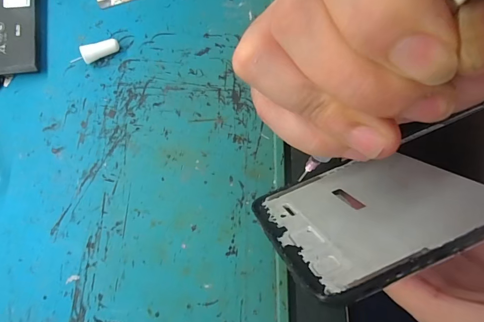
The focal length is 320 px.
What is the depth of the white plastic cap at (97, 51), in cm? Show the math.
Edge pixels: (80, 56), (119, 46)
Physical size ≈ 2.5 cm
Apparent size = √((119 − 80)² + (56 − 46)²) = 40 px
Distance from the camera = focal length × physical size / apparent size = 320 × 2.5 / 40 = 20.0 cm
